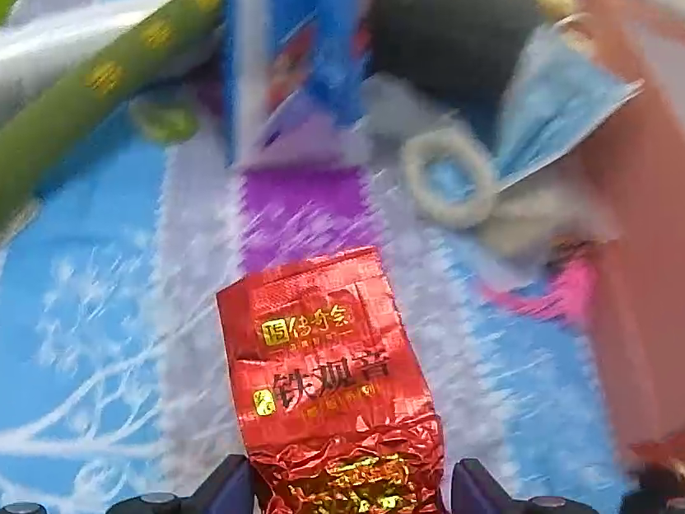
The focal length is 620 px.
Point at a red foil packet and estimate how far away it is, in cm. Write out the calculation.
Pixel: (339, 422)
Edge pixels: (244, 442), (433, 407)
Apparent size = sqrt((433 - 244)^2 + (442 - 407)^2) = 192 px
Actual size: about 4.9 cm
Distance = focal length * actual size / apparent size = 620 * 4.9 / 192 = 15.8 cm
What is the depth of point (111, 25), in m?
0.296
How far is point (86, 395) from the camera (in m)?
0.239
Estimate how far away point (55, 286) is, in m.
0.261
